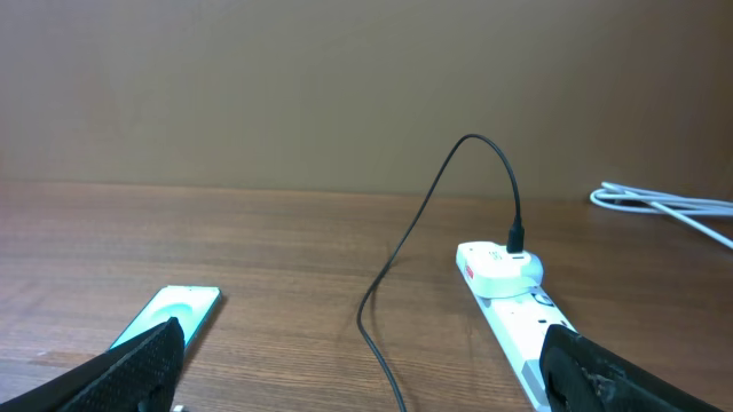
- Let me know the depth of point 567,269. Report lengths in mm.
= 442
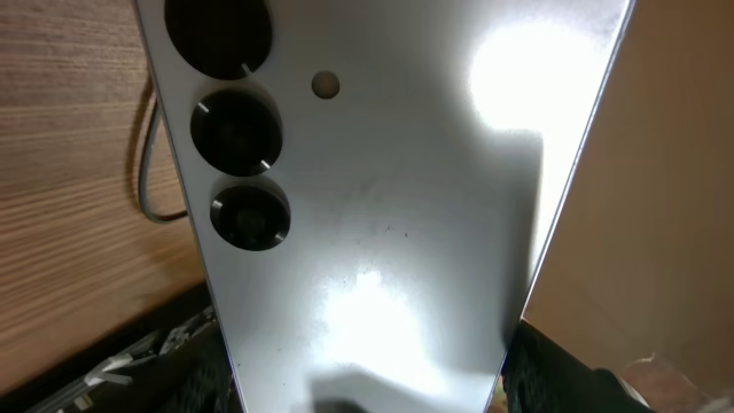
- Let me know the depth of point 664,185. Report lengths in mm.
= 658
